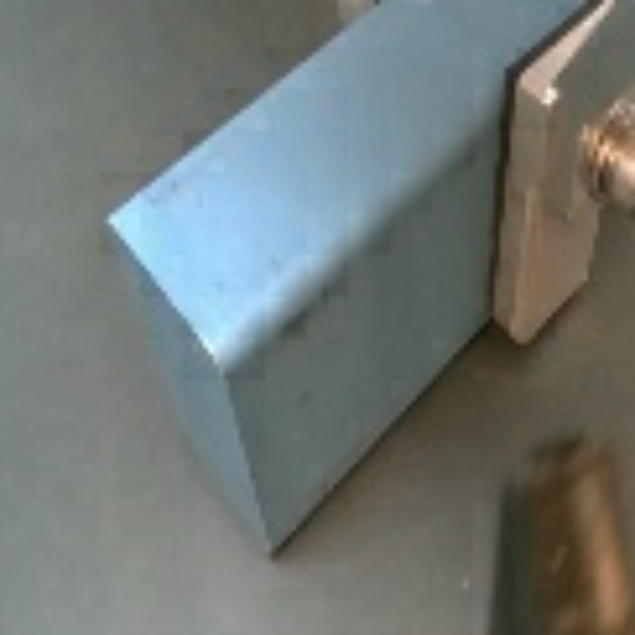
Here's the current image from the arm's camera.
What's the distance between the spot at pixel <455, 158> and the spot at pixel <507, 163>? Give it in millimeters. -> 13 millimetres.
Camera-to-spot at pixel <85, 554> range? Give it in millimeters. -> 132 millimetres.
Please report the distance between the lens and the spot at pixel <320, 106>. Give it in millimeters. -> 122 millimetres.
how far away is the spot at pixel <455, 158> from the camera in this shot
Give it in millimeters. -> 119 millimetres.
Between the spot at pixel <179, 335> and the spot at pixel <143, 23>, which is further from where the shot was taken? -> The spot at pixel <143, 23>.
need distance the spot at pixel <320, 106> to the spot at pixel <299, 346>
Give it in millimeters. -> 28 millimetres.
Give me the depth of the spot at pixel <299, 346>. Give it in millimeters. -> 112 millimetres.
